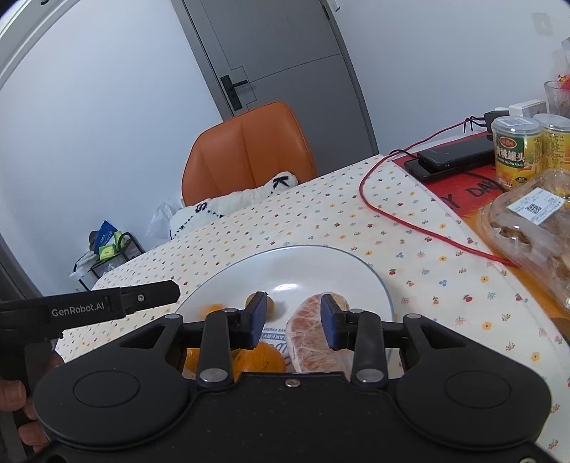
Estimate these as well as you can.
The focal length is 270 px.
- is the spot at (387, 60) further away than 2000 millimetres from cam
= No
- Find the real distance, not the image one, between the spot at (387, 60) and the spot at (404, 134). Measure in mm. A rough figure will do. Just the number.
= 405
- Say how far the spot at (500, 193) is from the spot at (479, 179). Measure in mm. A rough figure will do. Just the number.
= 49
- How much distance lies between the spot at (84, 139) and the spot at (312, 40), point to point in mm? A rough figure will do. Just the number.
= 1665
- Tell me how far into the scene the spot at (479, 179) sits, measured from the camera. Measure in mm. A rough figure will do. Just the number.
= 302
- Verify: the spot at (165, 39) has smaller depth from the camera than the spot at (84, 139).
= Yes
